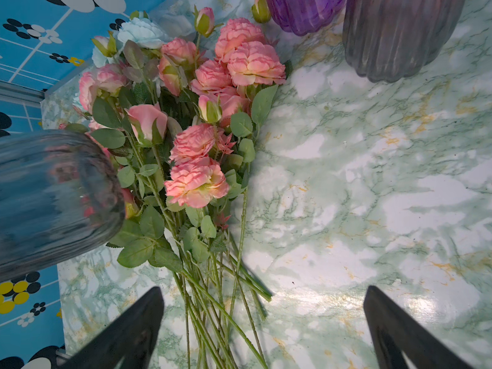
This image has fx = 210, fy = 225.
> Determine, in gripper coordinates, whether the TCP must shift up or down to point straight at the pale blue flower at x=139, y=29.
Up.
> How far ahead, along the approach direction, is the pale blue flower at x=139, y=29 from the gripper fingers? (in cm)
26.1 centimeters.
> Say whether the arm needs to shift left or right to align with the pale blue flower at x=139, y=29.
Left.
